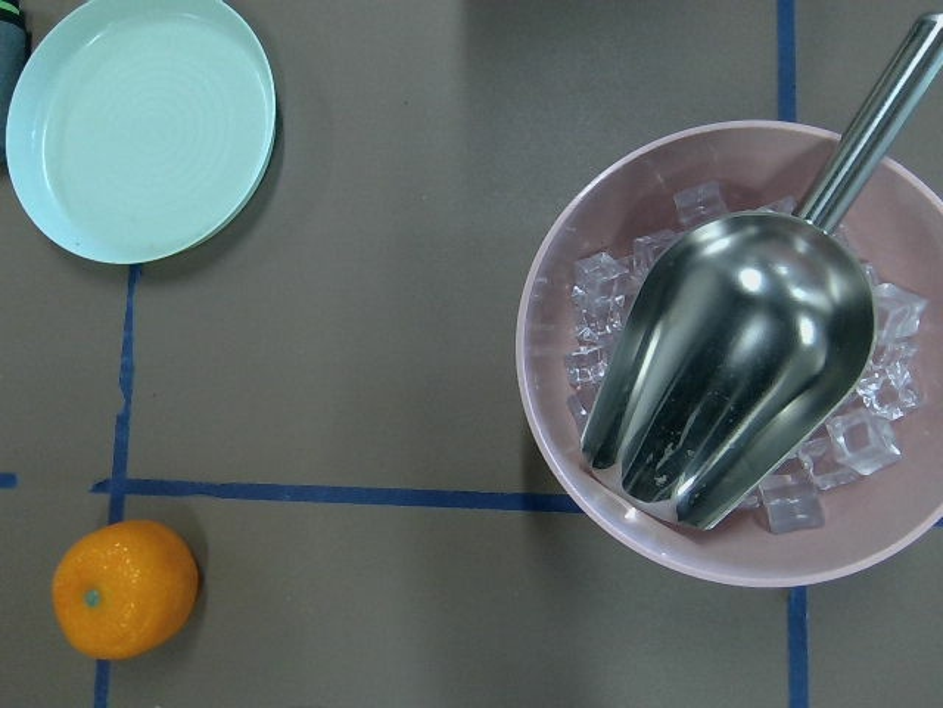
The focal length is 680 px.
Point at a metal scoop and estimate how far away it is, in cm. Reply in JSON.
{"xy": [747, 338], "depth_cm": 30.0}
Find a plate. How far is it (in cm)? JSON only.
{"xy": [142, 118], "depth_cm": 45.2}
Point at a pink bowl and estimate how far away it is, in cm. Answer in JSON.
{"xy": [763, 161], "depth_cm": 32.9}
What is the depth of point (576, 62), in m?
0.417
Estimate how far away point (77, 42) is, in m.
0.460
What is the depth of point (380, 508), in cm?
40.4
